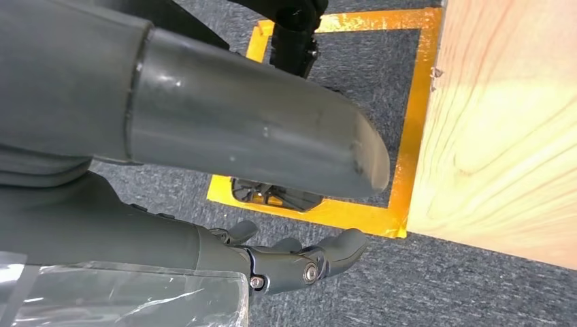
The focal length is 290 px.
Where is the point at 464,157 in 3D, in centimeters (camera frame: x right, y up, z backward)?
(9.5, 0.6, -15.6)

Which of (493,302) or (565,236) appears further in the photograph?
(493,302)

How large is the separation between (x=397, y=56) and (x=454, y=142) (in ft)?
2.204

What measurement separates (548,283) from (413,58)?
0.532m

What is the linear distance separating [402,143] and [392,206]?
14.7 cm

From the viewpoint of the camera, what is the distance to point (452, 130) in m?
0.131

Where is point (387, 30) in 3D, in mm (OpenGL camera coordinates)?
(261, 357, -760)

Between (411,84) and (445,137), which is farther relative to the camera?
(411,84)

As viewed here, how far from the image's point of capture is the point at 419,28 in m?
0.729

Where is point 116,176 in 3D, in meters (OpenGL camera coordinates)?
(-0.572, -0.029, -0.971)

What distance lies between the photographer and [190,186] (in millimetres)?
846

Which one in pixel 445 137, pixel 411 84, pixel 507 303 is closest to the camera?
pixel 445 137

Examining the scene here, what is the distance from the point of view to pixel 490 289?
0.534 meters

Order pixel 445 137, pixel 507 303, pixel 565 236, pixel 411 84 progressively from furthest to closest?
1. pixel 411 84
2. pixel 507 303
3. pixel 565 236
4. pixel 445 137

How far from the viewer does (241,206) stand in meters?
0.770

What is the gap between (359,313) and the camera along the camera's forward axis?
0.601 metres

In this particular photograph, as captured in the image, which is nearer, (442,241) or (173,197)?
(442,241)

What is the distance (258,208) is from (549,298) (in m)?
0.595

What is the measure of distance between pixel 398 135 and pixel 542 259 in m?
0.341

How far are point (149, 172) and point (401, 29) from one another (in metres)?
0.835

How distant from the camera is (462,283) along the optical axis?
0.552 meters

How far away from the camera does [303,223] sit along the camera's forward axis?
2.294 feet

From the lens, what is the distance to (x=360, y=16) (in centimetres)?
80.1
